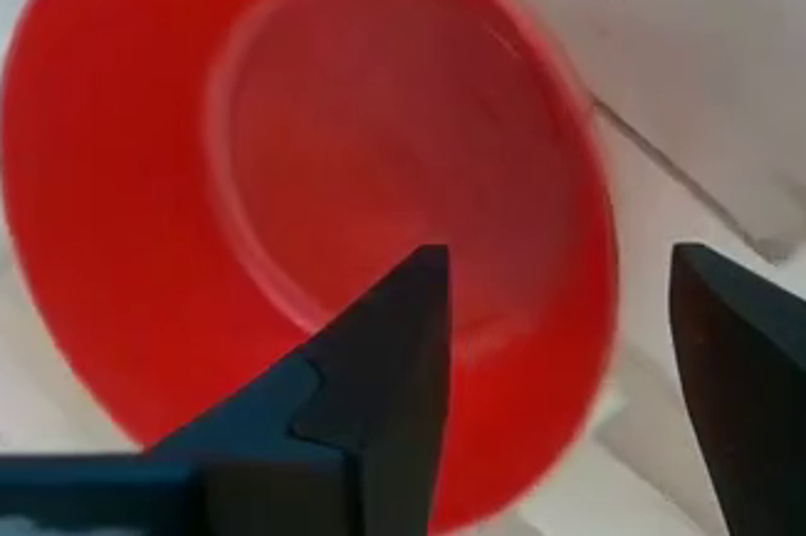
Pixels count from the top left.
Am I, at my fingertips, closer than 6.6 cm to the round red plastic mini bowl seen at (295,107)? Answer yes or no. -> No.
